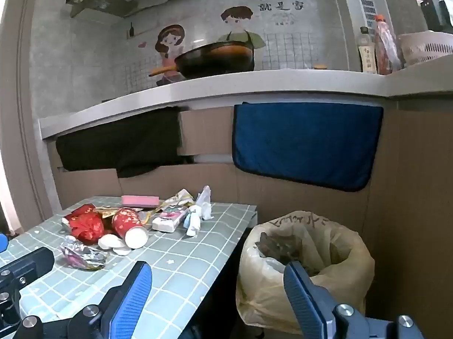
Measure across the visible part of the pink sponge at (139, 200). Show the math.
True size ≈ 10.7 cm
Endpoints: (121, 200), (159, 202)
Size in the image = √((159 - 121)² + (202 - 200)²) = 38 px
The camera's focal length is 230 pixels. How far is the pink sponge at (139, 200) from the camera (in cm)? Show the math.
Depth = focal length × true size / size in the image = 230 × 10.7 / 38 = 64.8 cm
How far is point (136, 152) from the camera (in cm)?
67.5
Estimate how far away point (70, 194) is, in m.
0.911
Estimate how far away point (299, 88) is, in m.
0.446
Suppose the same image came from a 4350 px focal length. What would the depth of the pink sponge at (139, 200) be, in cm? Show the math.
Depth = focal length × true size / size in the image = 4350 × 10.7 / 38 = 1224.9 cm
